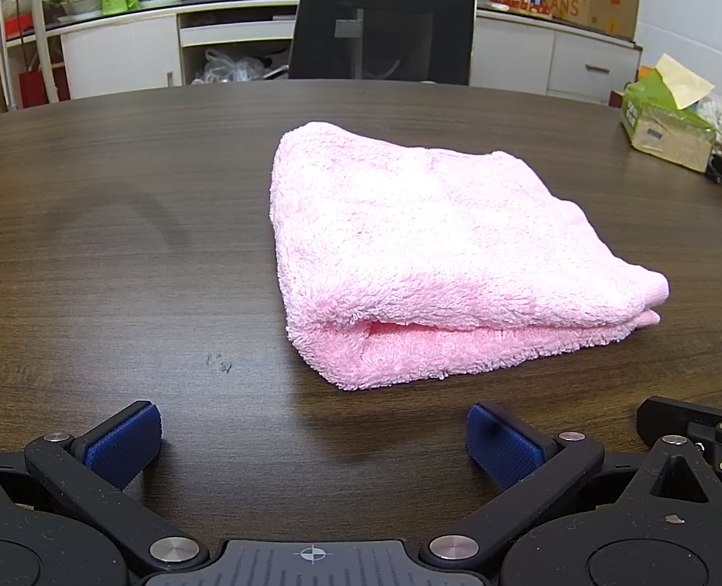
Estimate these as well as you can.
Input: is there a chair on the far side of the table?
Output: yes, there's a dark chair behind the table.
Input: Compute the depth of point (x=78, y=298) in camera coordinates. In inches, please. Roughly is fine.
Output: 8
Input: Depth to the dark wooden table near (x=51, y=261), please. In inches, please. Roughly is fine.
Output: 8
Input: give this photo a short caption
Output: folded fluffy cloth in front of a gripper
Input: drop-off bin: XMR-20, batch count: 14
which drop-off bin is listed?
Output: the drop-off bin is XMR-20.
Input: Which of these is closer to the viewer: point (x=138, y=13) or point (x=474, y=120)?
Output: point (x=474, y=120)
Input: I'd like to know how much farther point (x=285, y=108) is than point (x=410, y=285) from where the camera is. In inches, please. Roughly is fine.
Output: 11
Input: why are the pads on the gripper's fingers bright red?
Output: they're actually blue
